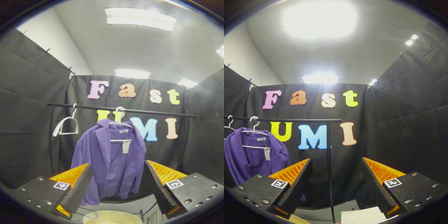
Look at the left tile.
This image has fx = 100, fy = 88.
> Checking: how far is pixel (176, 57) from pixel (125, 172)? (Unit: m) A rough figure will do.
2.7 m
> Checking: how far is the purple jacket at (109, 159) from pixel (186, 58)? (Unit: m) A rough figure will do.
2.8 m
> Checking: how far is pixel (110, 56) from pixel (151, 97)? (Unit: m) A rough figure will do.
1.8 m
